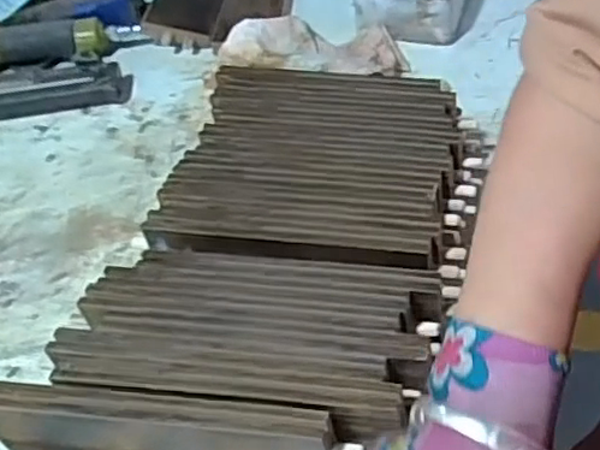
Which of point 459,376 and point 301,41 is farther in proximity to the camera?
point 301,41

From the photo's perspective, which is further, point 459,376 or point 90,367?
point 90,367

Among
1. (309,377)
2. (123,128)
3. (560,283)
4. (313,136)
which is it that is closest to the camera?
(560,283)

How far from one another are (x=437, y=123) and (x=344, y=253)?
0.140 m

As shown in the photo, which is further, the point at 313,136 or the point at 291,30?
the point at 291,30

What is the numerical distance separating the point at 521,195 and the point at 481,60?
40.9 cm

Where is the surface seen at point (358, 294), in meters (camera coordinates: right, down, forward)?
(0.036, 0.040, 0.415)

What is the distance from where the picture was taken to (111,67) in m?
0.757

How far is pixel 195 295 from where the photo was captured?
44.0 cm

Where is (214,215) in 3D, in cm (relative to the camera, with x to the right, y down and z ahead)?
(-5.1, -0.7, 48.7)

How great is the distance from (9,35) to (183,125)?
0.731 ft

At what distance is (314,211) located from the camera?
0.474m

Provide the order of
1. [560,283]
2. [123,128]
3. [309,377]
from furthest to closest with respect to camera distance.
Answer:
[123,128], [309,377], [560,283]

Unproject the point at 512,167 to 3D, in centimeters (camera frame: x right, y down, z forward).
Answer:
(9.8, -2.6, 31.4)

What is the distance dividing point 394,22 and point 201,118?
0.209m

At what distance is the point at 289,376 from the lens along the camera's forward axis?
0.386m

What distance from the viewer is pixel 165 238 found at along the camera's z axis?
19.06 inches

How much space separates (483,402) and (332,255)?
0.187m

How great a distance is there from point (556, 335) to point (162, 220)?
291 mm

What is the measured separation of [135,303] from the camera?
0.445 meters

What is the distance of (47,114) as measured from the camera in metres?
0.716

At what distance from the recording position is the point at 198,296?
0.439m

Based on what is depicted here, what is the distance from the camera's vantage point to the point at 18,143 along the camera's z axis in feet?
2.303
